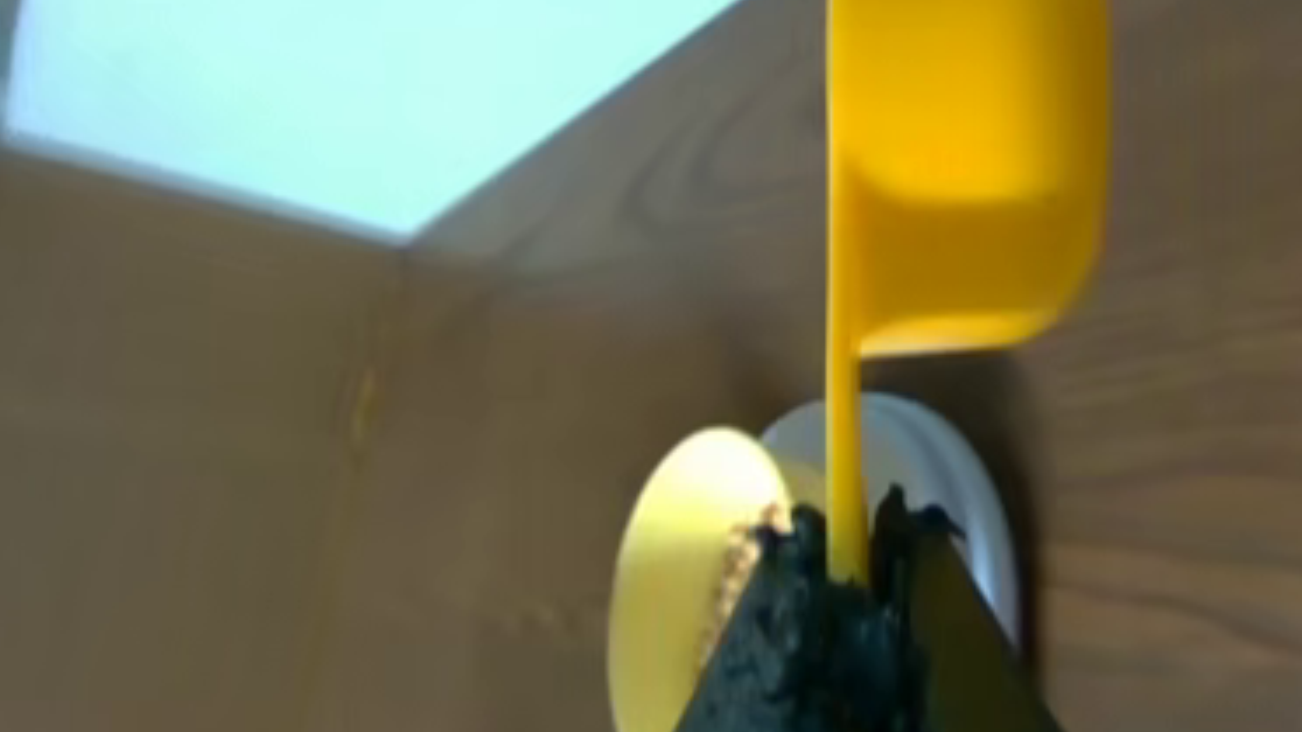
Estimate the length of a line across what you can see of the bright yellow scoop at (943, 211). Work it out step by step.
Physical span ~ 2.6 cm
Opposite edges: (831, 211), (1100, 211)
Apparent span = 1100 - 831 = 269 px
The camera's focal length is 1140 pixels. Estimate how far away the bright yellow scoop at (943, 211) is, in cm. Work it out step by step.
Depth = focal length * physical span / apparent span = 1140 * 2.6 / 269 = 11.0 cm
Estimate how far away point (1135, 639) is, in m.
0.33
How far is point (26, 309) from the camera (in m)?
0.94
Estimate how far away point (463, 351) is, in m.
0.89
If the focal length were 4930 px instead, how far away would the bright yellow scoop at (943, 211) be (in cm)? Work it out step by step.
Depth = focal length * physical span / apparent span = 4930 * 2.6 / 269 = 47.7 cm
